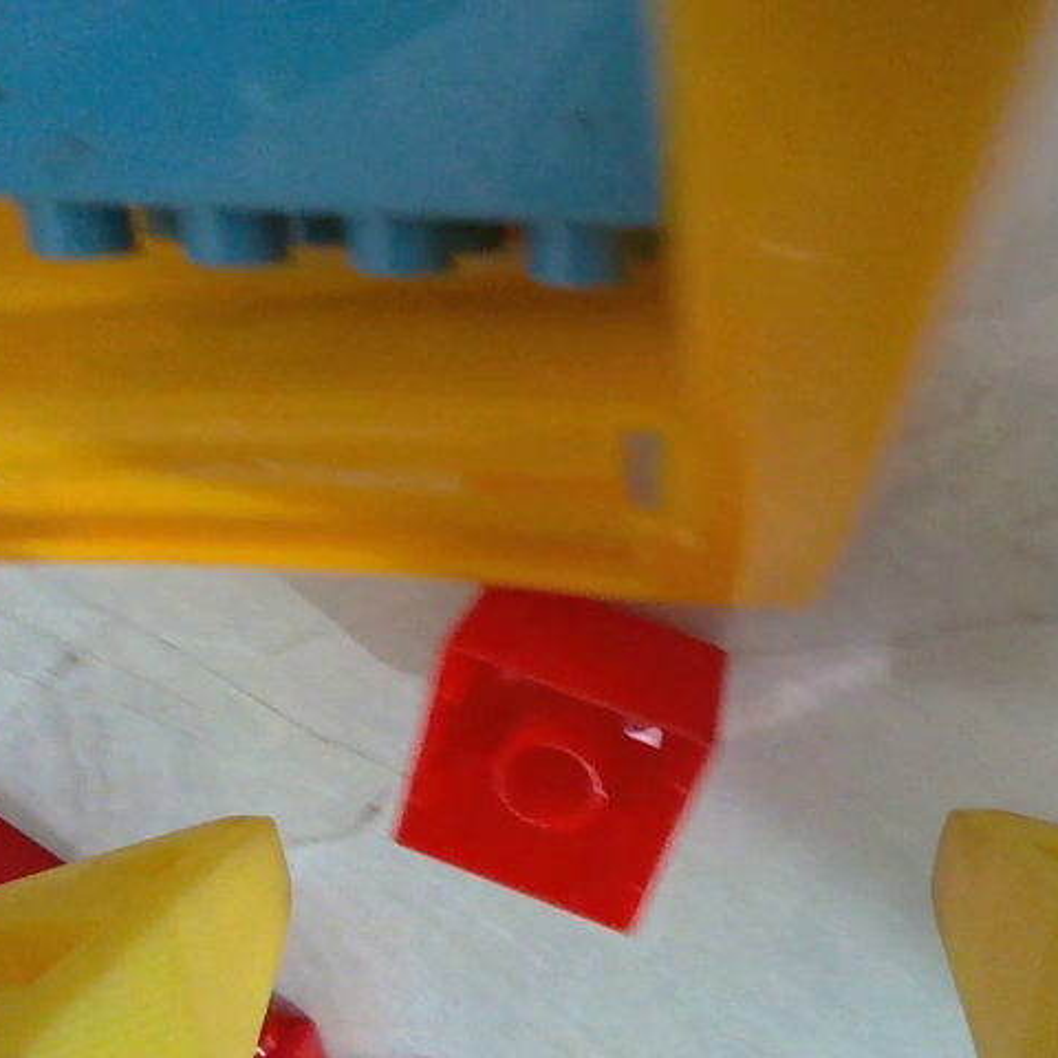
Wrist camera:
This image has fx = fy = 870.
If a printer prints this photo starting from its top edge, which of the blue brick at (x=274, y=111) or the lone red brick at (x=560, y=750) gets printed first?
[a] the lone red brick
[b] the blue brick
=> b
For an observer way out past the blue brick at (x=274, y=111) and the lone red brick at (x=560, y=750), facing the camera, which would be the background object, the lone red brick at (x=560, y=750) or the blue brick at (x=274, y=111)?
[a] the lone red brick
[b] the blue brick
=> b
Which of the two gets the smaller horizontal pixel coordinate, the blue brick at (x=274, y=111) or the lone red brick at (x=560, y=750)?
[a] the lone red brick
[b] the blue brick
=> b
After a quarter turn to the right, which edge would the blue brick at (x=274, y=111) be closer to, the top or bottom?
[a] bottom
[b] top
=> b
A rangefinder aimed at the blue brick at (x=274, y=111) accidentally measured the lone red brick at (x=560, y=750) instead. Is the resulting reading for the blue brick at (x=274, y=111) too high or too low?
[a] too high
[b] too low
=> a
